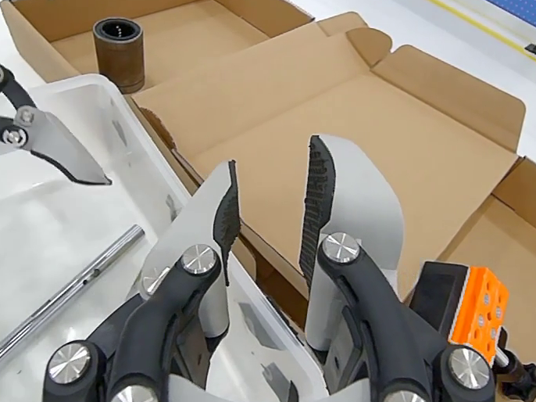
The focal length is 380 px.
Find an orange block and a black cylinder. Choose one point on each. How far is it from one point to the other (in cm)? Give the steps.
Orange block: at (479, 320), depth: about 24.2 cm
Black cylinder: at (117, 36), depth: about 43.0 cm
Gap in the image plane: about 40.1 cm
Depth gap = 43.0 - 24.2 = 18.8 cm
Distance = sqrt(gap in the image plane^2 + depth gap^2) = sqrt(40.1^2 + 18.8^2) = 44.3 cm
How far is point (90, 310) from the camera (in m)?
0.29
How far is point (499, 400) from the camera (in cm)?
30.0
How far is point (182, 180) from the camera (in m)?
0.29
